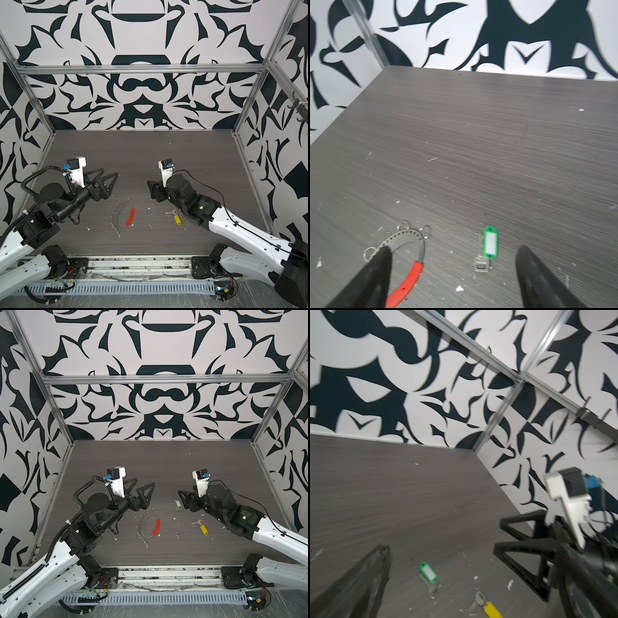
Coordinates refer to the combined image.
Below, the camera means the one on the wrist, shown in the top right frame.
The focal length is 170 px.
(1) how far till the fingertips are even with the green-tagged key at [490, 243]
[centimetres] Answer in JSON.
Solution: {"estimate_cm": 13.1}
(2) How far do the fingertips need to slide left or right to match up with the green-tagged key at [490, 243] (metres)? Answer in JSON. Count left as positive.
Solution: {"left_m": -0.062}
